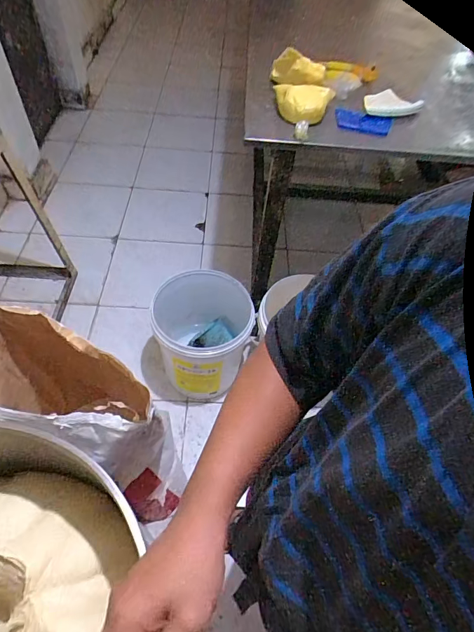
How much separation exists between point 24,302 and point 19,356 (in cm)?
83.8

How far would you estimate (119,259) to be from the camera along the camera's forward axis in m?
1.900

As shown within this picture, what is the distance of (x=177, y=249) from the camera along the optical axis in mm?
1906

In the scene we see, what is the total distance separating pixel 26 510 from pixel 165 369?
37.54 inches

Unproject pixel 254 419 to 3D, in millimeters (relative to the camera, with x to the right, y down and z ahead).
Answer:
(16, 91, 342)

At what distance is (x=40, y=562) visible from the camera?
527mm

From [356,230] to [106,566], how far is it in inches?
43.35

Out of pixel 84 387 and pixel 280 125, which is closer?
pixel 280 125

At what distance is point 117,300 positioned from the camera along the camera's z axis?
1.931 meters

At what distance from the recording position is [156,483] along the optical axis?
1.079 m

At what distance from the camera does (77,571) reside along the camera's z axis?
0.536 m

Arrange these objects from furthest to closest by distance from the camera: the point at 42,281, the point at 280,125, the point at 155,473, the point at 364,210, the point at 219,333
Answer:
the point at 42,281 → the point at 219,333 → the point at 364,210 → the point at 155,473 → the point at 280,125

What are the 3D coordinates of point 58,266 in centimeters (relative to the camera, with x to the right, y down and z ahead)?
(-82.0, -22.7, 179.5)

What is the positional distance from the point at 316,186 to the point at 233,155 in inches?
49.30

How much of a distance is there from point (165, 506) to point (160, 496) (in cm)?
4.8

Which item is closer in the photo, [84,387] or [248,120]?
[248,120]

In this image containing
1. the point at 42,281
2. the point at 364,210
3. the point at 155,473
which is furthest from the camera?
the point at 42,281

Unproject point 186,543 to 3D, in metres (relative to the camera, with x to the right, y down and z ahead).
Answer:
(-0.036, 0.163, 0.280)

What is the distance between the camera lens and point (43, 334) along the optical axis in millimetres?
968

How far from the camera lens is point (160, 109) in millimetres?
2389

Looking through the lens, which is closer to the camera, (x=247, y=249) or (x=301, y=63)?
(x=301, y=63)

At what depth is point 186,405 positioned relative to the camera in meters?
1.409

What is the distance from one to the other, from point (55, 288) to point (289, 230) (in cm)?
112.3
